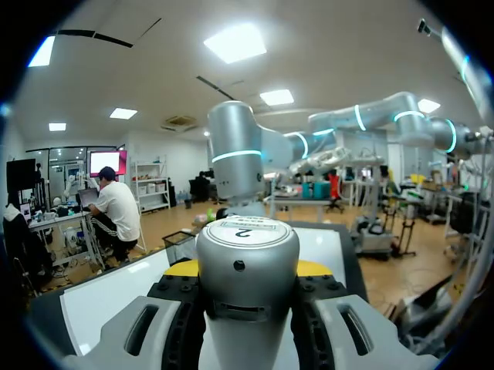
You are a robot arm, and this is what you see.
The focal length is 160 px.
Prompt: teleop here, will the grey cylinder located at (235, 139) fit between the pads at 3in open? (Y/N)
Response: N

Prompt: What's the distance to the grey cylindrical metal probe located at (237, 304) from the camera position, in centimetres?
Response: approximately 6.4cm

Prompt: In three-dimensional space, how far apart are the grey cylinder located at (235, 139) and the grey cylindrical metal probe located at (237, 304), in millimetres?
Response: approximately 268mm

